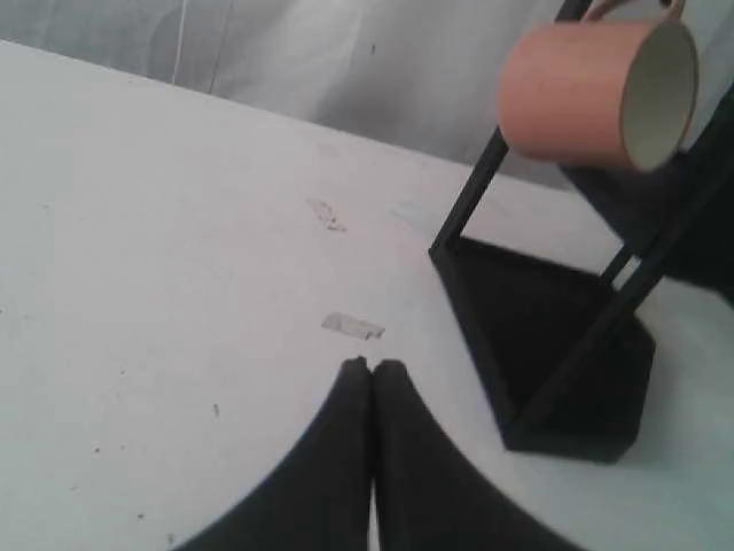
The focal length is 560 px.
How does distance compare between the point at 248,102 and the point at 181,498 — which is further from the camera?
the point at 248,102

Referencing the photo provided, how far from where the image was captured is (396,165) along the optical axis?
76.0 centimetres

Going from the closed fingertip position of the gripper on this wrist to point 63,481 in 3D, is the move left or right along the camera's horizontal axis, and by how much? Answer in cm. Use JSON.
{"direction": "left", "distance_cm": 13.6}

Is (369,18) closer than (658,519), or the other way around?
(658,519)

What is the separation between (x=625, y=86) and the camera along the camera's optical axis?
299mm

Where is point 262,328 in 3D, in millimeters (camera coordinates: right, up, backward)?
(-71, -54, -390)

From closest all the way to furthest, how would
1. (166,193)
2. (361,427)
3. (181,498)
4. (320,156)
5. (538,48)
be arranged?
(361,427) < (181,498) < (538,48) < (166,193) < (320,156)

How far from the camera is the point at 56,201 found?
1.372 feet

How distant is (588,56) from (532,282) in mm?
304

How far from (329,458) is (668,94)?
344mm

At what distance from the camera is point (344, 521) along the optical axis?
64mm

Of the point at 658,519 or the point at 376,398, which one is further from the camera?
the point at 658,519

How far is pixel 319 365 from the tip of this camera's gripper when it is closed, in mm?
270

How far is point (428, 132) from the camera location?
0.88m

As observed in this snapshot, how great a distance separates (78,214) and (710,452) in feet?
1.81

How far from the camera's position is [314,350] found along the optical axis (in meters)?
0.39

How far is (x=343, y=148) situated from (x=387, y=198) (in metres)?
0.12

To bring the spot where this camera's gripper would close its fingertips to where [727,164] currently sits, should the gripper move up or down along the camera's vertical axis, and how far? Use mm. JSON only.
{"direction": "up", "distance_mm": 75}

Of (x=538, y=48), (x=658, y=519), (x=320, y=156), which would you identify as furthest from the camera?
(x=320, y=156)

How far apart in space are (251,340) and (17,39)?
1.647ft

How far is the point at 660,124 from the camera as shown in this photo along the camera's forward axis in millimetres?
343

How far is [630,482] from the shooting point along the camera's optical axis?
1.372ft

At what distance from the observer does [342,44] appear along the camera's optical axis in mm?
756

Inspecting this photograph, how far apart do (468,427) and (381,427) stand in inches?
12.79

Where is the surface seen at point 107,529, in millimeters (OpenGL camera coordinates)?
(-111, -120, -245)

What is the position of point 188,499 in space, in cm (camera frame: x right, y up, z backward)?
(-8.4, -11.9, -27.1)

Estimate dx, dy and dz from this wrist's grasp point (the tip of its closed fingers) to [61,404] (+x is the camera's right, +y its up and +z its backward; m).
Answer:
(-0.154, -0.045, -0.166)
